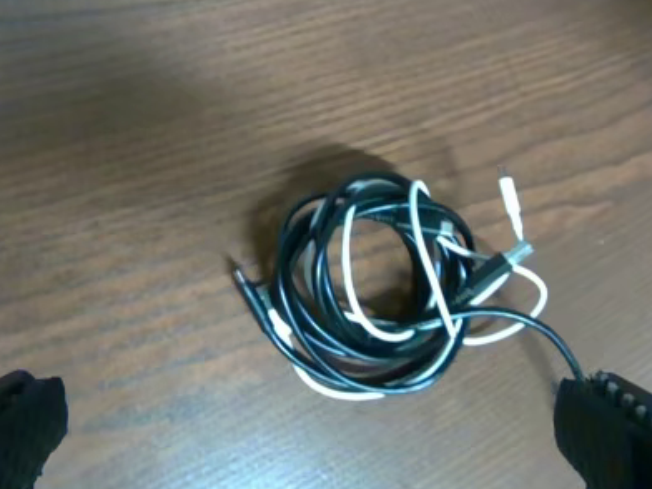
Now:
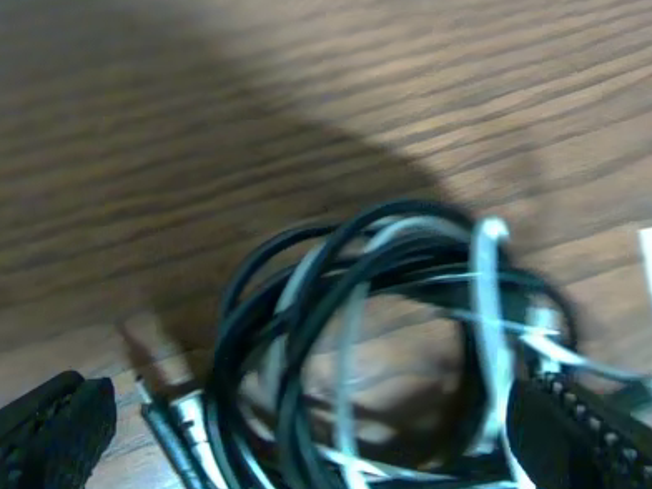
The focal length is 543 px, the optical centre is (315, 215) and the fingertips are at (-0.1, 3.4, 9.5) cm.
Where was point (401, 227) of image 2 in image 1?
[367, 184]
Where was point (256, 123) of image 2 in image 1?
[285, 138]
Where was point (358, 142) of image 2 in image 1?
[344, 147]
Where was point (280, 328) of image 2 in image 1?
[311, 236]
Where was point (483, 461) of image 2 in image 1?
[429, 312]
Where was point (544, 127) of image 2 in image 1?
[456, 136]
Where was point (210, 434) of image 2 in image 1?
[278, 303]
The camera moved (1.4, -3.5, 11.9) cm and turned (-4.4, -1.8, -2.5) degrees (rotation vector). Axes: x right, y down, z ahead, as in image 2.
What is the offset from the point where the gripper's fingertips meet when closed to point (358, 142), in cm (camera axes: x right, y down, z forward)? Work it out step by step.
Same point in image 1: (344, 147)
Lens distortion: small
With the camera's turn undone = (344, 147) rotated by (4.4, 1.8, 2.5) degrees = (366, 106)
Parallax in y = 106 − 142 = -36 px
Pixels from centre = 106 − 215 = -109 px
Depth = (focal length × move down − pixels from centre × move ahead) / parallax = (543 × (-3.5) − (-109) × 11.9) / (-36) = (-1900.5 − (-1297.1)) / (-36) = -603.4 / (-36) = 16.8 cm
Right of the camera = (x − centre x) × depth / focal length = (358 − 315) × 16.8 / 543 = 1.3 cm
Down from the camera = (y − centre y) × depth / focal length = (142 − 215) × 16.8 / 543 = -2.3 cm
From the fingertips = (right, down, depth) − fingertips = (1.3, -2.3, 16.8) − (-0.1, 3.4, 9.5) = (1.4, -5.7, 7.3) cm
Would the fingertips close on that exact spot? no
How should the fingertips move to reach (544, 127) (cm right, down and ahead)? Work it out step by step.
Same point in image 1: (456, 136)
Lens distortion: small
With the camera's turn undone = (456, 136) rotated by (4.4, 1.8, 2.5) degrees = (481, 99)
Parallax in x = 481 − 544 = -63 px
Pixels from centre = 481 − 315 = 166 px
Depth = (focal length × move right − pixels from centre × move ahead) / parallax = (543 × 1.4 − 166 × 11.9) / (-63) = (760.2 − 1975.4) / (-63) = -1215.2 / (-63) = 19.3 cm
Right of the camera = (x − centre x) × depth / focal length = (544 − 315) × 19.3 / 543 = 8.1 cm
Down from the camera = (y − centre y) × depth / focal length = (127 − 215) × 19.3 / 543 = -3.1 cm
From the fingertips = (right, down, depth) − fingertips = (8.1, -3.1, 19.3) − (-0.1, 3.4, 9.5) = (8.2, -6.5, 9.8) cm
Would the fingertips close on that exact spot? no
